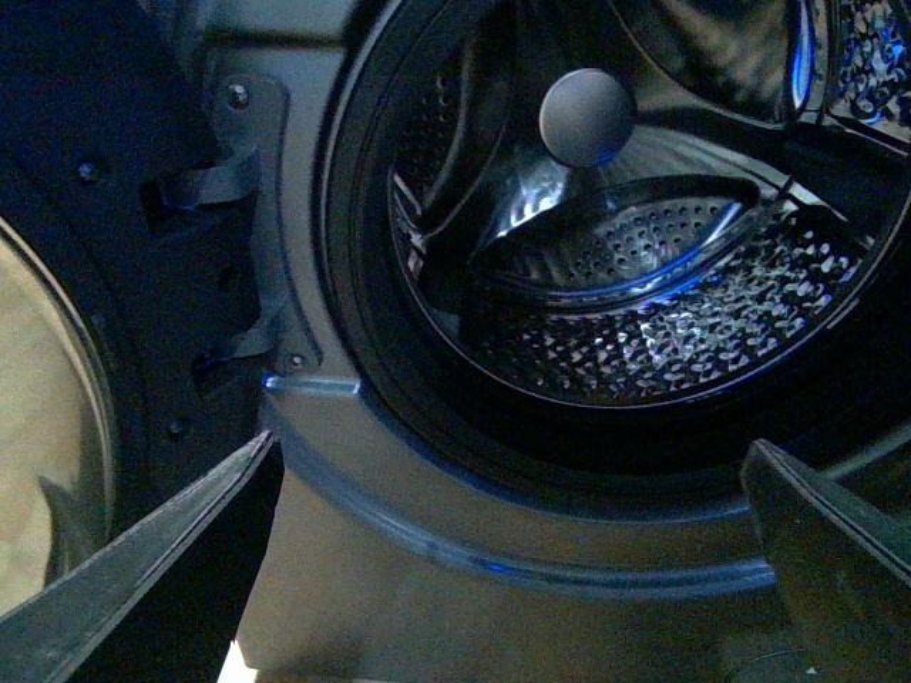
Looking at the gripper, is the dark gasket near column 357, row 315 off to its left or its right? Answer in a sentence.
To grasp the dark gasket near column 357, row 315, the jaws have to slide left.

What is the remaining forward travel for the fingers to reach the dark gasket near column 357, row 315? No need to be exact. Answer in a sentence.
Along the gripper's pointing direction, the dark gasket near column 357, row 315 lies ahead of the fingertips by 0.21 metres.

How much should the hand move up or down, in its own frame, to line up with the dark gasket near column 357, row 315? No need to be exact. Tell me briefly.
Move 0.08 metres down.

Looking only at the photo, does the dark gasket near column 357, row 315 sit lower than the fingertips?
No.

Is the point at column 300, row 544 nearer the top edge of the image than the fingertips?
No.

